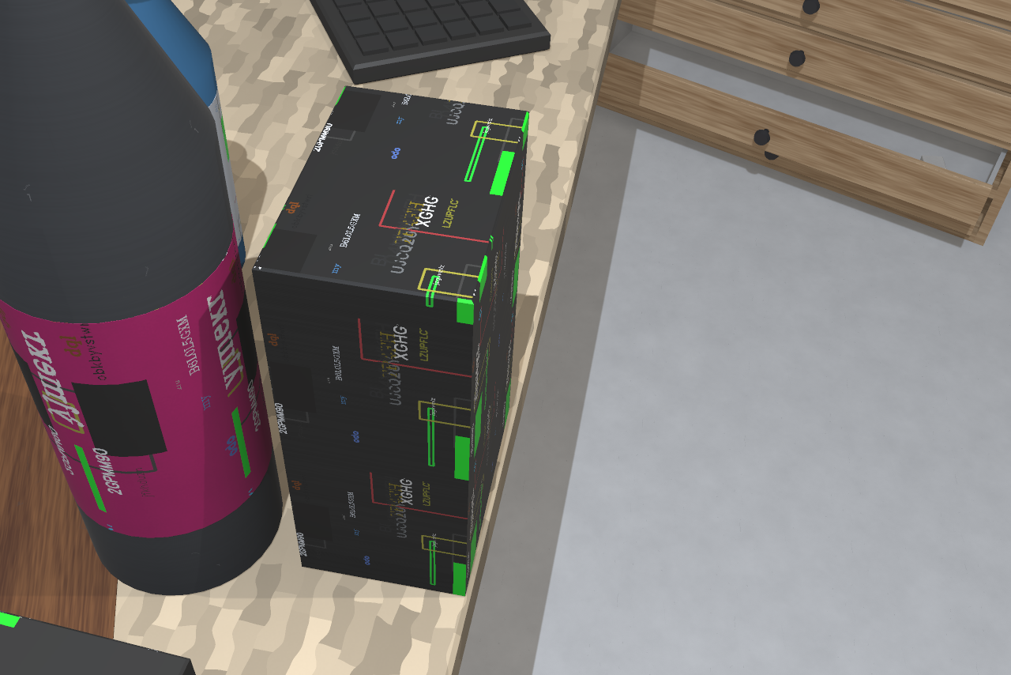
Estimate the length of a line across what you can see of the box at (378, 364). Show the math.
Physical span ≈ 18.6 cm
Edge pixels: (364, 577), (397, 92)
Span in pixels = √((397 − 364)² + (577 − 92)²) = 486 px
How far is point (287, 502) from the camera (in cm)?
45.9
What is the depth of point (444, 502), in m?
0.388
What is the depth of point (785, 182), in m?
2.046
